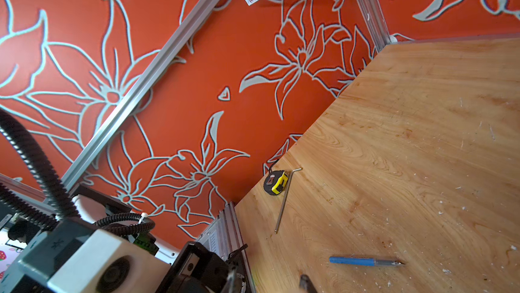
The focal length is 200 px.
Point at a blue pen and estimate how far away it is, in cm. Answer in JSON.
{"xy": [368, 262], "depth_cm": 33.5}
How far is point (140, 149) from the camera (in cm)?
58.8
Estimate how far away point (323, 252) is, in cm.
40.6
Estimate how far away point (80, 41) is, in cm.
45.9
